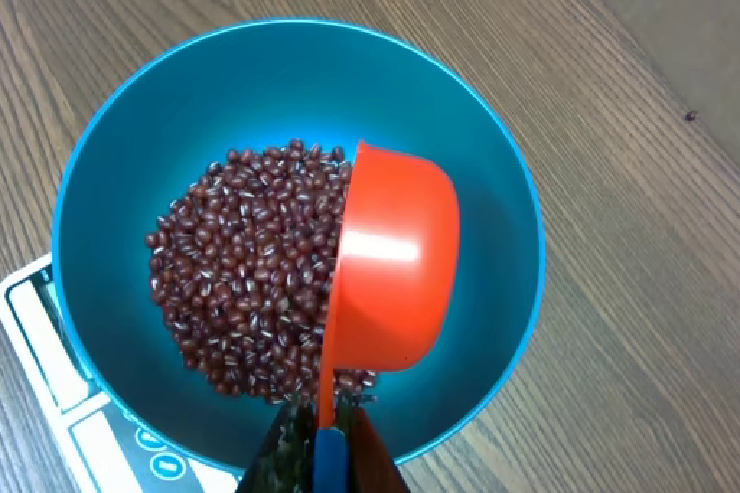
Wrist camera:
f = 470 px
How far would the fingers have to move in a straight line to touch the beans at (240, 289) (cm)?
Roughly 11 cm.
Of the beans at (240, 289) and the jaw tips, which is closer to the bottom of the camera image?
The jaw tips.
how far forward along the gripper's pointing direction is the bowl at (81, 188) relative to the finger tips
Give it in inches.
Roughly 3 in.
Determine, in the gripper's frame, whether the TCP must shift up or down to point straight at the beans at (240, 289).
Down.
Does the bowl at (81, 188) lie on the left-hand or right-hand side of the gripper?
Left.
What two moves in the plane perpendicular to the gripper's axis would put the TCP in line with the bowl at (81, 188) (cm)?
Left: 9 cm, then up: 3 cm.
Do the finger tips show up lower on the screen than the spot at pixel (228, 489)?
No.
